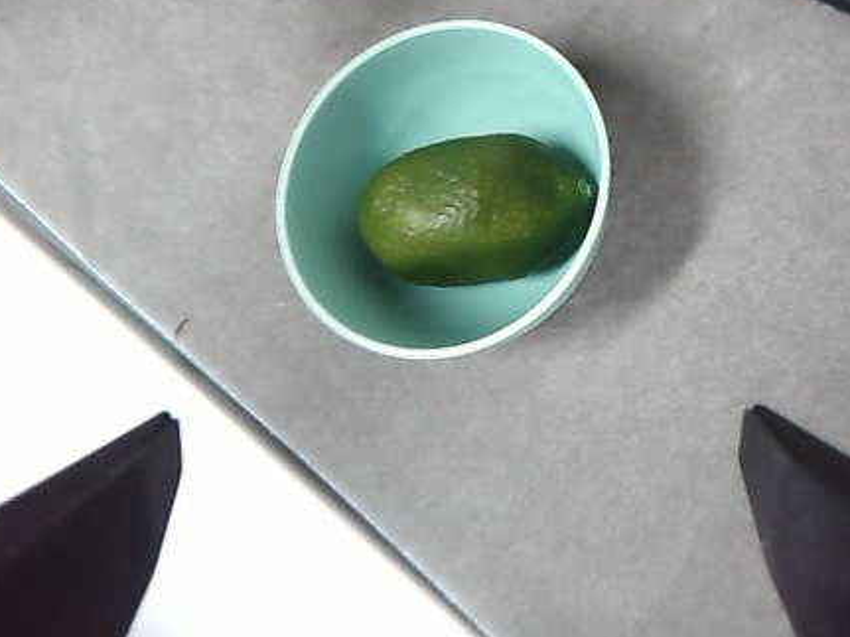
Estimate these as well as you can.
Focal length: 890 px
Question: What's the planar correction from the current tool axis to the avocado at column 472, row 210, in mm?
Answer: right by 3mm; down by 30mm

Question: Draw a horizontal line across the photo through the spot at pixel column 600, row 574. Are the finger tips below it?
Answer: no

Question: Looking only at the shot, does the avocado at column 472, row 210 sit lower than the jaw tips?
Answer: no

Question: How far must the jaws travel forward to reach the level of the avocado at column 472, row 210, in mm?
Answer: 173mm

